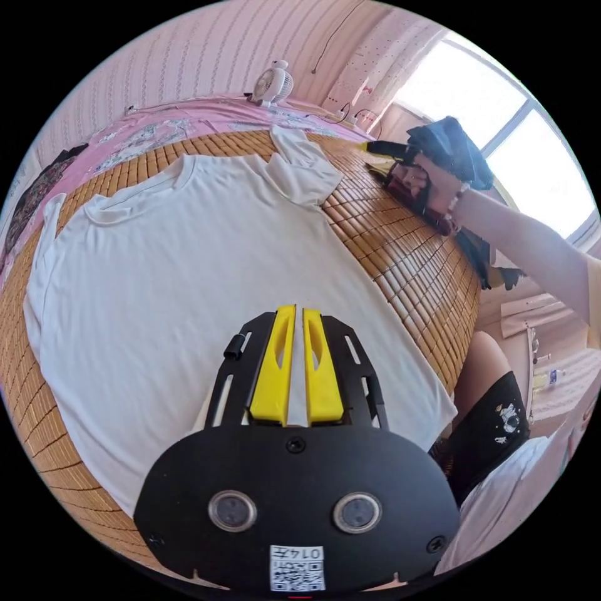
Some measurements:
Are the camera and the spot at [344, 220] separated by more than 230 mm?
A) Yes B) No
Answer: A
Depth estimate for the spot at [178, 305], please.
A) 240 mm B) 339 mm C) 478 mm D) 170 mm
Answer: D
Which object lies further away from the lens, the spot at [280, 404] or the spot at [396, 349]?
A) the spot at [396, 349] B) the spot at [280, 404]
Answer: A
